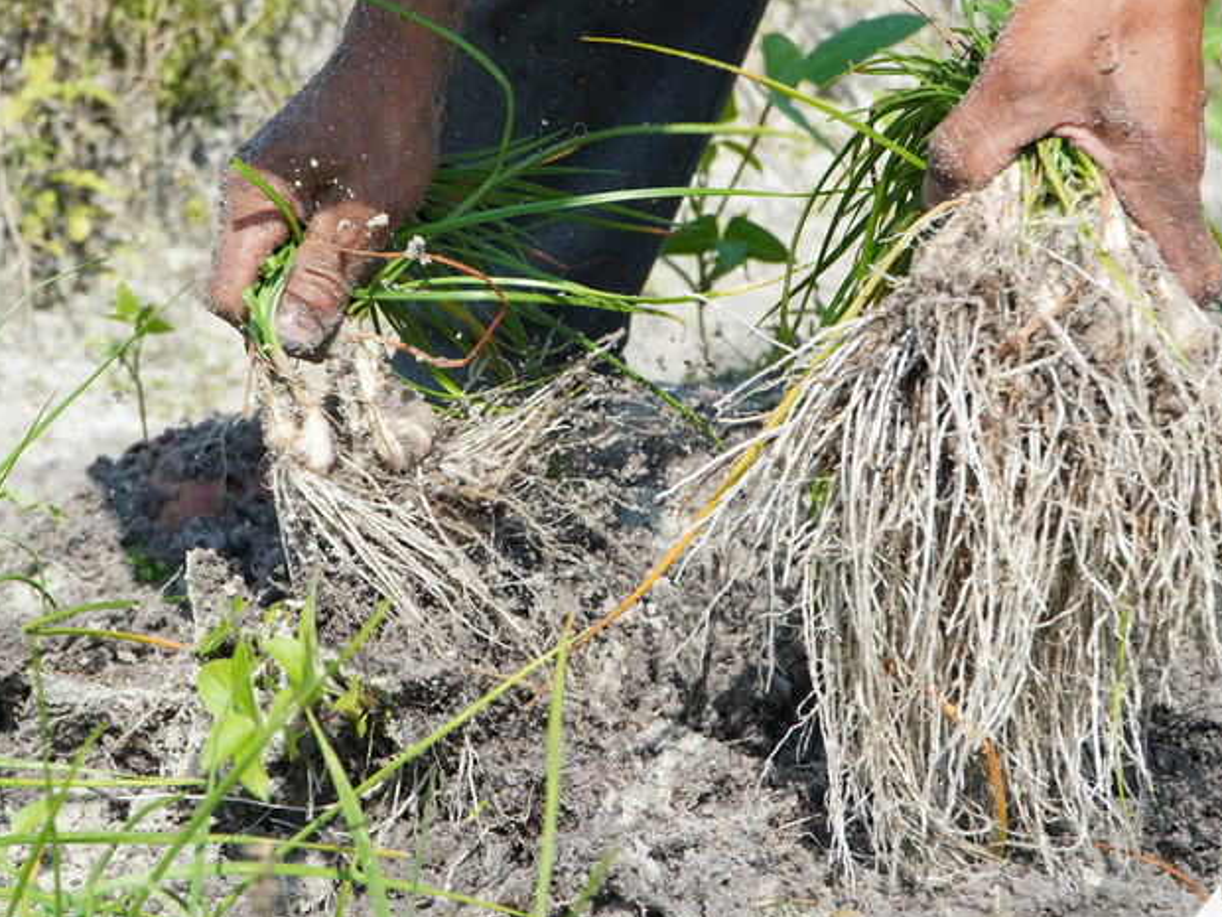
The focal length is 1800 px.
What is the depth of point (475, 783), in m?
0.62
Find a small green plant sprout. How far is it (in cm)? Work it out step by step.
Location: (263, 687)
Edges: (221, 774), (308, 596)
Size in pixels = sqrt((308 - 221)^2 + (774 - 596)^2) = 198 px
True size: about 6.5 cm
Distance from the camera = focal length * true size / size in pixels = 1800 * 6.5 / 198 = 59.1 cm
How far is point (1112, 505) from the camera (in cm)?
52.2
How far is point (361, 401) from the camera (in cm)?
62.4
